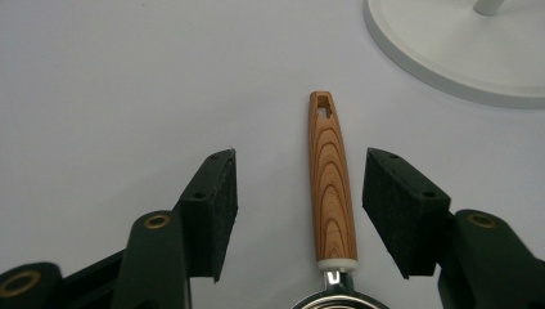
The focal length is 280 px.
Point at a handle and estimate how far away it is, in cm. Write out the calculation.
Position in the image: (329, 186)
Endpoints: (311, 183), (348, 179)
Apparent size = √((348 - 311)² + (183 - 179)²) = 37 px
Physical size ≈ 2.0 cm
Depth = focal length · physical size / apparent size = 280 · 2.0 / 37 = 15.1 cm
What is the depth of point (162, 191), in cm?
16.7
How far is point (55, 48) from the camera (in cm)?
23.1
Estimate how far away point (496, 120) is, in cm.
19.2
